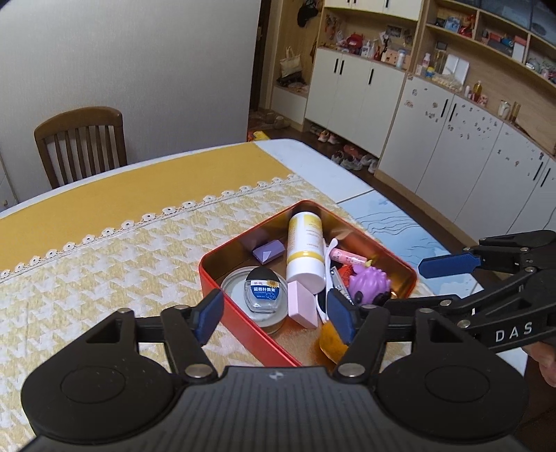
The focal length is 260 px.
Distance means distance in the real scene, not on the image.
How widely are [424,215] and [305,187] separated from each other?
1.736 metres

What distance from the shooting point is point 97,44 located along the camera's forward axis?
2.044 feet

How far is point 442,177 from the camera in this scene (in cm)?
162.7

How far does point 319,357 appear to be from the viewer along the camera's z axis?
0.248 metres

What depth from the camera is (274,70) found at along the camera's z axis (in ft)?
8.621

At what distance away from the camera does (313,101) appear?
2381 millimetres

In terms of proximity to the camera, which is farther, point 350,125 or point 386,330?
point 350,125

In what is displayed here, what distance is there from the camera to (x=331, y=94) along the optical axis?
2167 mm

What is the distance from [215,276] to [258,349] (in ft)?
0.336

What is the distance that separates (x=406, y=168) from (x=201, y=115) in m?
1.579

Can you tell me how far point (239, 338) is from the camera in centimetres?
25.0

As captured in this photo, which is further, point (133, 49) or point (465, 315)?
point (133, 49)

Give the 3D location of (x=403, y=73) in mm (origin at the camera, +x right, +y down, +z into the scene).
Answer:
(974, -1202, 1542)

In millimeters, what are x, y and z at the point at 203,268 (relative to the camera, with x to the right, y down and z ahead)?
(-74, 38, 259)

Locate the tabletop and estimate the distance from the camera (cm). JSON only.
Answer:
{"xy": [104, 250], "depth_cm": 31.1}

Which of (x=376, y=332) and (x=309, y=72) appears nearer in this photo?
(x=376, y=332)

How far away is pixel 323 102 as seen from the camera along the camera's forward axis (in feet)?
7.529

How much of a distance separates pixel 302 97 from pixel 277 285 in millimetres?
2700
